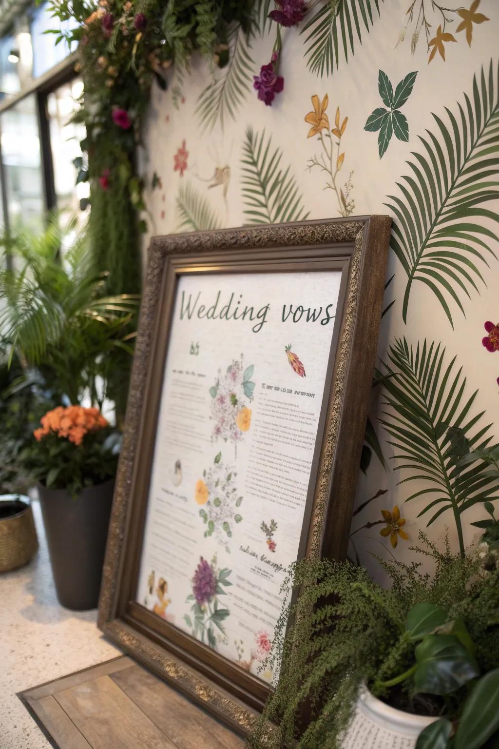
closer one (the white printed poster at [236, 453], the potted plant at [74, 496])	white printed poster
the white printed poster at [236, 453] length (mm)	699
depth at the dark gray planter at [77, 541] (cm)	193.1
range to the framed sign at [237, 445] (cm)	165.1
